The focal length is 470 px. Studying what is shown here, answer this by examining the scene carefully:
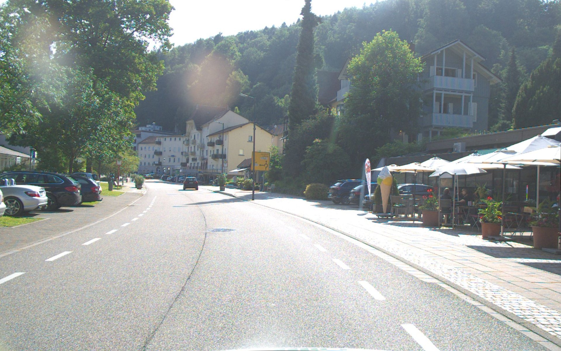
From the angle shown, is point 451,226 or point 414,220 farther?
point 414,220

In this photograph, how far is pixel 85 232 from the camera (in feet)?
42.0

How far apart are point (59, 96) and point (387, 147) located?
25771 mm

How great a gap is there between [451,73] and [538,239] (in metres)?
39.2

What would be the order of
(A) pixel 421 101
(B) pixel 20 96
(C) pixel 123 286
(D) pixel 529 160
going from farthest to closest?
(A) pixel 421 101 → (B) pixel 20 96 → (D) pixel 529 160 → (C) pixel 123 286

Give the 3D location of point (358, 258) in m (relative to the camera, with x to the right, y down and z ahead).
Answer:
(1.40, 1.55, 8.93)

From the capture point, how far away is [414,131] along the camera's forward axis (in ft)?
136

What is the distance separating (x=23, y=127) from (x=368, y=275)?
37.2 feet

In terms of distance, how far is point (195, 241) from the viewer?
11258 millimetres

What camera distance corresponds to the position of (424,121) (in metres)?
43.7

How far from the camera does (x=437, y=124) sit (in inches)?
1678

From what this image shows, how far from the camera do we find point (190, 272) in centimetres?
753

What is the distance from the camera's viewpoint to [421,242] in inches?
453

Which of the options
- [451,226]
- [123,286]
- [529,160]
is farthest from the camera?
[451,226]

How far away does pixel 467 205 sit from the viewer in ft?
50.7

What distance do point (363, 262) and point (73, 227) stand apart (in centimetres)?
937

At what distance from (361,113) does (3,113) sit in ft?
102

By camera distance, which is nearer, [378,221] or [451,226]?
[451,226]

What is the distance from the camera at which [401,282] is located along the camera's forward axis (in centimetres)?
686

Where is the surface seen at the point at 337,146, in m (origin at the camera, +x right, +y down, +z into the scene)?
(4.53, -2.19, 40.77)

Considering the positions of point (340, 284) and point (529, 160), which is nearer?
point (340, 284)

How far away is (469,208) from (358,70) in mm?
25827

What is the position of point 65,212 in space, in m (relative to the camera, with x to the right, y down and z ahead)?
(-8.75, 1.51, 18.80)
